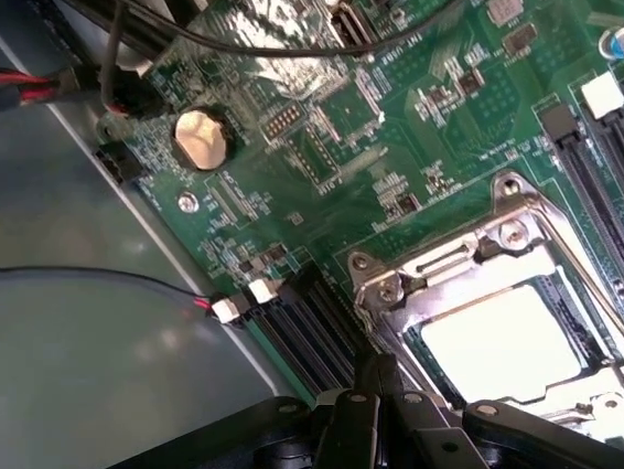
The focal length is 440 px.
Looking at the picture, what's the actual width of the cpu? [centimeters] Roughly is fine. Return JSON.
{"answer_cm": 4}
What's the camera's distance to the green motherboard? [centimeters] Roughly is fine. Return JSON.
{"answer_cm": 14}
